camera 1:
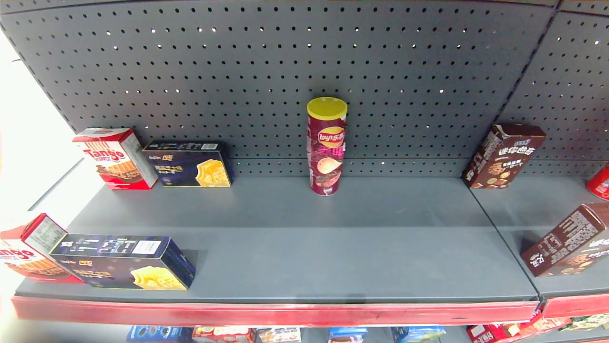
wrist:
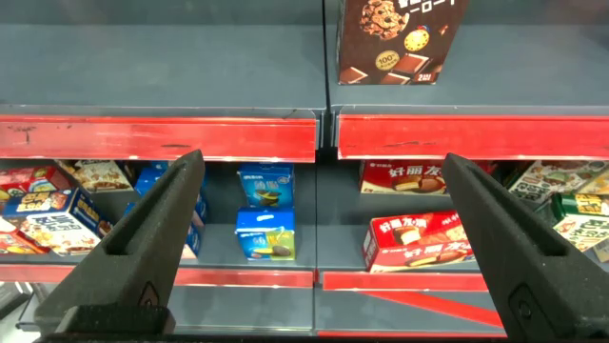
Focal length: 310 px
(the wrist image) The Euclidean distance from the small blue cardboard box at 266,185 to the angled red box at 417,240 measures 0.275 m.
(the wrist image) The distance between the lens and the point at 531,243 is 0.080 m.
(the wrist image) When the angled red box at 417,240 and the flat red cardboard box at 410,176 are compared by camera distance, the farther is the flat red cardboard box.
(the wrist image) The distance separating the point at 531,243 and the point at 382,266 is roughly 0.492 m.
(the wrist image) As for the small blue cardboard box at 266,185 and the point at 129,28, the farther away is the small blue cardboard box at 266,185.
